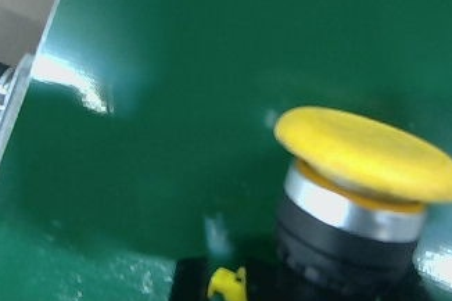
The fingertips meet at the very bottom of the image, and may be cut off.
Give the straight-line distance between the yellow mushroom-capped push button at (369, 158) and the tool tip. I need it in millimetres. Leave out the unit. 58
